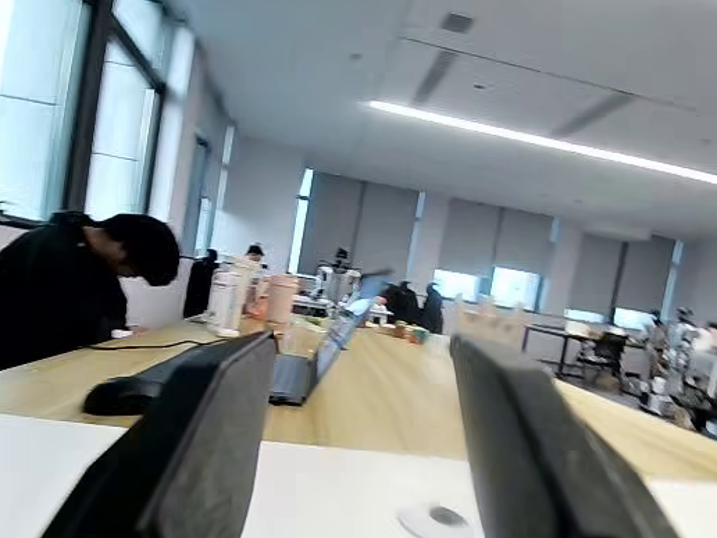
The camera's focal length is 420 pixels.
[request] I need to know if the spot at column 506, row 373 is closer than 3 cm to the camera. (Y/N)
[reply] N.
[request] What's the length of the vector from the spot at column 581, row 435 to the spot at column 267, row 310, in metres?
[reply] 0.990 m.
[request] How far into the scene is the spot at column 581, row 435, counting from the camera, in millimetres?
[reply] 60 mm.
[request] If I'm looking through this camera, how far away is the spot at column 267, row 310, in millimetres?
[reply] 1013 mm.
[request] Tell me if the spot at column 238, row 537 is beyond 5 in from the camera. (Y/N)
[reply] N.
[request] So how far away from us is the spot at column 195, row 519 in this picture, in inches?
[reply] 2.2 in.
